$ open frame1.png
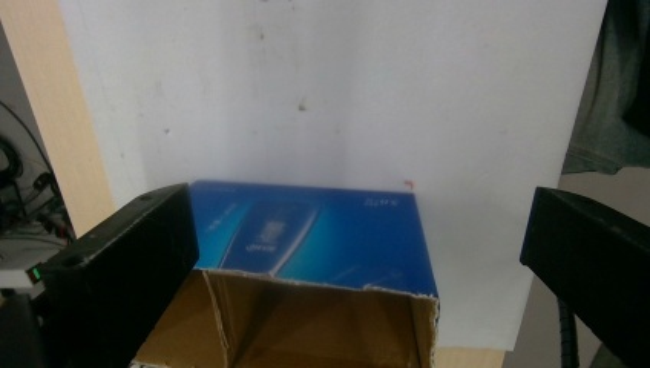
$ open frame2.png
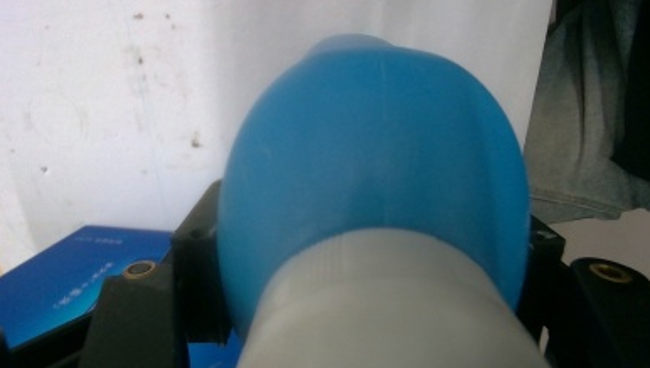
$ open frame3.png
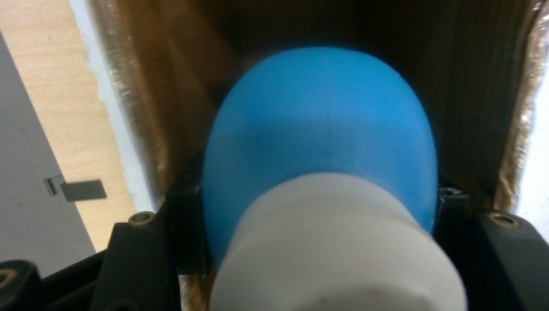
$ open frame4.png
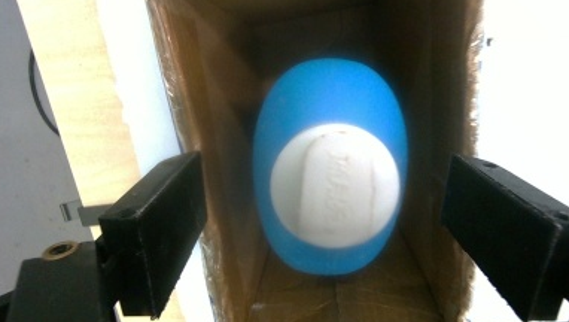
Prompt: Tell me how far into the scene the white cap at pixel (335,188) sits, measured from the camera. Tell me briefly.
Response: Roughly 8.4 cm.

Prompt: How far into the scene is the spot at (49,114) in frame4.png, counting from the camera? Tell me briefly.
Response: I'd estimate 103.5 cm.

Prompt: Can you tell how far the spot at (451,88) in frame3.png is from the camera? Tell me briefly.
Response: Roughly 9.4 cm.

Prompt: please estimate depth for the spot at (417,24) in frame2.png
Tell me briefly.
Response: About 25.2 cm.

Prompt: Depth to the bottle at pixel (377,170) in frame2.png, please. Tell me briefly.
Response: Roughly 6.9 cm from the viewpoint.

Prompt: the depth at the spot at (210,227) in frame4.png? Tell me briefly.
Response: That's 12.5 cm.

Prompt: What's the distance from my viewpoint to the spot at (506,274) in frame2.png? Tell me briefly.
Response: Approximately 7.3 cm.

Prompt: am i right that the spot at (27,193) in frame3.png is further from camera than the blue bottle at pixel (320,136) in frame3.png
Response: yes

